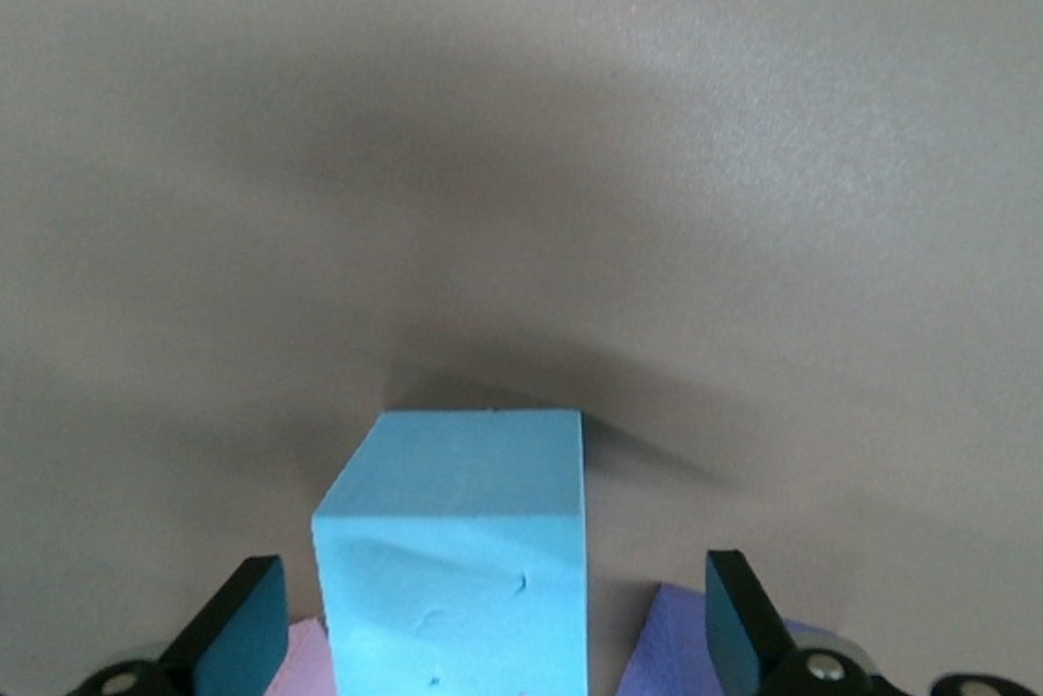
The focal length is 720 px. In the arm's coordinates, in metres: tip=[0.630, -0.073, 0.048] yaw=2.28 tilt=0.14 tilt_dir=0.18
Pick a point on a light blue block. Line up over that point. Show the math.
Light blue block: at (451, 523)
Spot straight below the gripper: (496, 565)
Gap right in the picture ~ -0.009 m
Gap up in the picture ~ 0.013 m
Picture right, in the arm's axes = (cos(yaw), sin(yaw)) = (cos(2.28), sin(2.28)) = (-0.651, 0.759)
Picture up, in the arm's axes = (-sin(yaw), cos(yaw)) = (-0.759, -0.651)
Move = gap right * picture right + gap up * picture up = -0.009 * (-0.651, 0.759) + 0.013 * (-0.759, -0.651) = (-0.004, -0.015) m
New position = tip + move = (0.630, -0.073) + (-0.004, -0.015) = (0.626, -0.088) m
Length of the move = sqrt((-0.004)**2 + (-0.015)**2) = 0.016 m
Lined up to begin with (within 0.02 m)? 0.016 < 0.02, so yes
